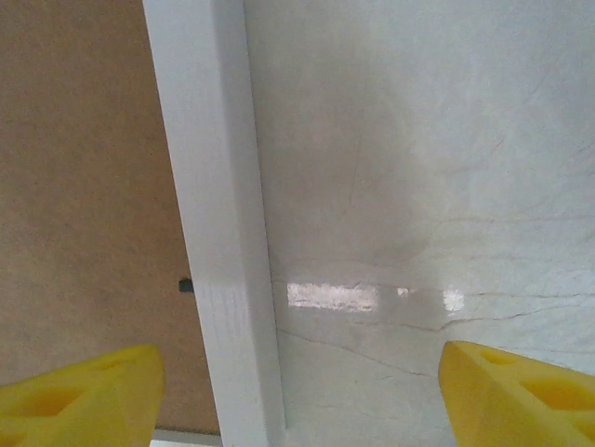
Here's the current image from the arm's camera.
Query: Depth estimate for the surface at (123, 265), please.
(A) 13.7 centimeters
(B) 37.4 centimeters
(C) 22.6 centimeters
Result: A
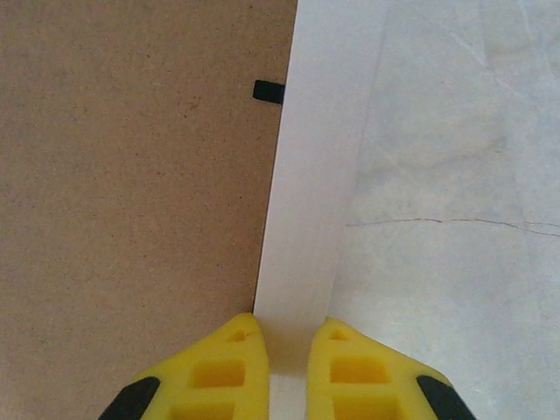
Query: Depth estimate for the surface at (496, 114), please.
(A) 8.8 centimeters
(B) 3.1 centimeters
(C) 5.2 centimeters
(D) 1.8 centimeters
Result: A
